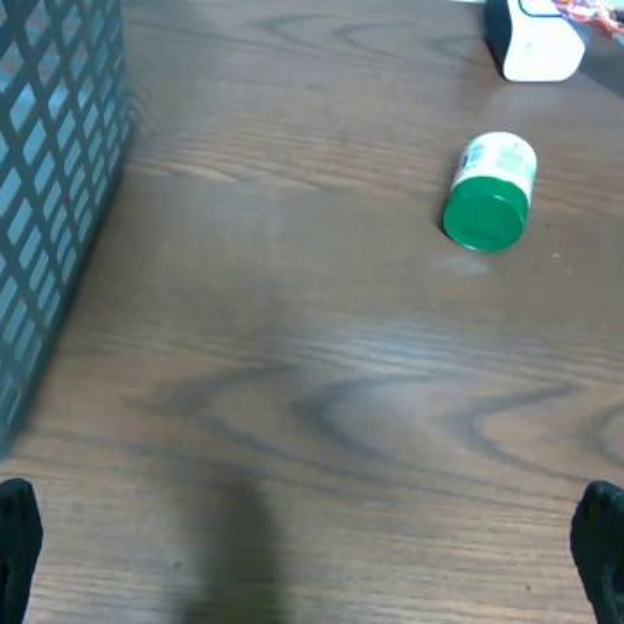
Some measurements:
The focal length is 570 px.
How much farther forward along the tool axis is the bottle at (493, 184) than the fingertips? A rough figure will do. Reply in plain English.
Ignoring sideways offset, the bottle at (493, 184) is ahead of the fingertips along the gripper's axis by 15 inches.

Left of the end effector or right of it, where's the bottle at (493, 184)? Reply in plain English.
Relative to the end effector, the bottle at (493, 184) falls on the right.

